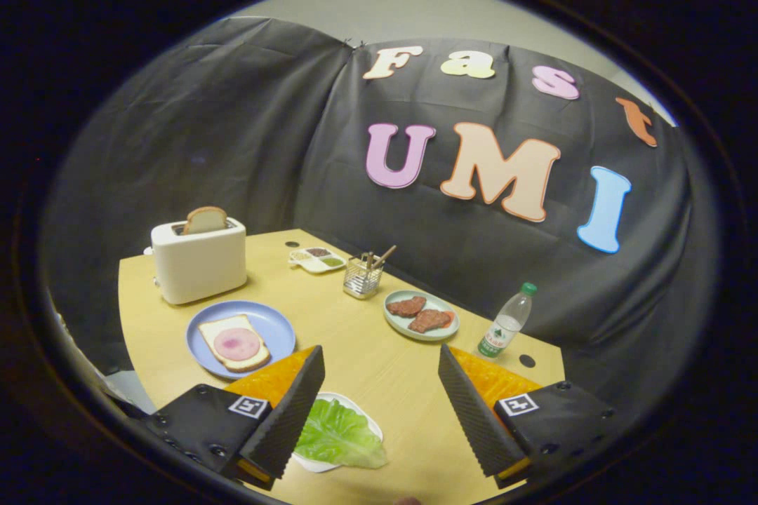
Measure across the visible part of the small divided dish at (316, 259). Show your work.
Actual span ≈ 19.2 cm
Edge pixels: (288, 260), (345, 260)
Apparent span = 345 - 288 = 57 px
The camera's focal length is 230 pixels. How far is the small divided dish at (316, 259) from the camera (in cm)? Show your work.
Depth = focal length × actual span / apparent span = 230 × 19.2 / 57 = 77.5 cm
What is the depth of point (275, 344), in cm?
36.2
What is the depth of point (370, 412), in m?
0.293
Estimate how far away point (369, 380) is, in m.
0.360
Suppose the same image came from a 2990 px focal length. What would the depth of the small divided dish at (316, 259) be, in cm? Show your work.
Depth = focal length × actual span / apparent span = 2990 × 19.2 / 57 = 1007.2 cm
